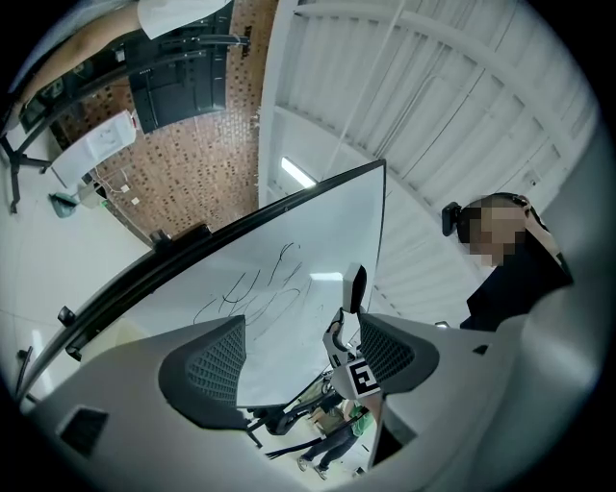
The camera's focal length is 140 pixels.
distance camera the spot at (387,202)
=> approximately 1654 mm
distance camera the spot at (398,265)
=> approximately 1980 mm
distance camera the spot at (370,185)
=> approximately 414 mm
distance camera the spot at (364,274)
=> approximately 258 mm
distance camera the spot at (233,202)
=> approximately 2808 mm
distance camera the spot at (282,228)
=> approximately 238 mm
